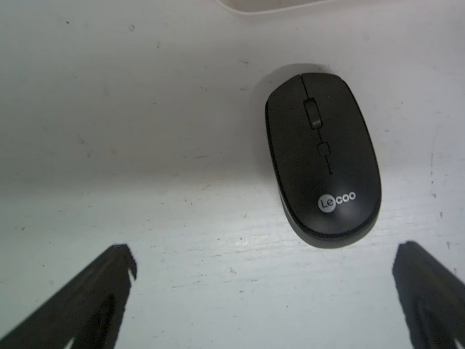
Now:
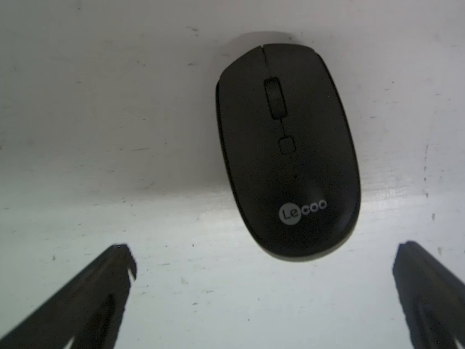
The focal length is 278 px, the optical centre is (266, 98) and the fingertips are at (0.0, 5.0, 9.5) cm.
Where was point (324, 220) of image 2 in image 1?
[353, 210]
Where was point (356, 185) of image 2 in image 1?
[378, 183]
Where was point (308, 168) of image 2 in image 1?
[341, 167]
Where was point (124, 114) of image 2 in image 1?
[189, 129]
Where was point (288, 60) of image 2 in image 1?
[321, 85]
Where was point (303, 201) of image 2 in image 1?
[337, 193]
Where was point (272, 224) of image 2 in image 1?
[312, 211]
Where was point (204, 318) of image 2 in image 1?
[249, 305]
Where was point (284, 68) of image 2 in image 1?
[318, 91]
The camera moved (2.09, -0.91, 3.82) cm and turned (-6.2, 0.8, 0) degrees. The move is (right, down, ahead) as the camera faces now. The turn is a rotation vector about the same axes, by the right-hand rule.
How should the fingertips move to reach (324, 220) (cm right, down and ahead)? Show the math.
Match in image 1: (353, 210)
Lens distortion: small
Corrected for the turn = (353, 210) rotated by (6.2, -0.8, 0) degrees = (346, 176)
Shift in y = 176 - 220 = -44 px
Pixels from centre = 176 - 98 = 78 px
Depth = (focal length * move down - pixels from centre * move ahead) / shift = (278 * (-0.91) - 78 * 3.82) / (-44) = (-252.98 - 297.96) / (-44) = -550.94 / (-44) = 12.5 cm
Right of the camera ~ 2.6 cm
Down from the camera ~ 5.1 cm
From the fingertips = (right, down, depth) - fingertips = (2.6, 5.1, 12.5) - (0.0, 5.0, 9.5) = (2.6, 0.1, 3.0) cm
If I closed now, would that point be between the fingertips? no
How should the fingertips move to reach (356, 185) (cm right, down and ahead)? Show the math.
Match in image 1: (378, 183)
Lens distortion: small
Corrected for the turn = (378, 183) rotated by (6.2, -0.8, 0) degrees = (371, 151)
Shift in y = 151 - 185 = -34 px
Pixels from centre = 151 - 98 = 53 px
Depth = (focal length * move down - pixels from centre * move ahead) / shift = (278 * (-0.91) - 53 * 3.82) / (-34) = (-252.98 - 202.46) / (-34) = -455.44 / (-34) = 13.4 cm
Right of the camera ~ 4.4 cm
Down from the camera ~ 3.9 cm
From the fingertips = (right, down, depth) - fingertips = (4.4, 3.9, 13.4) - (0.0, 5.0, 9.5) = (4.4, -1.1, 3.9) cm
If I closed now, would that point be between the fingertips? no
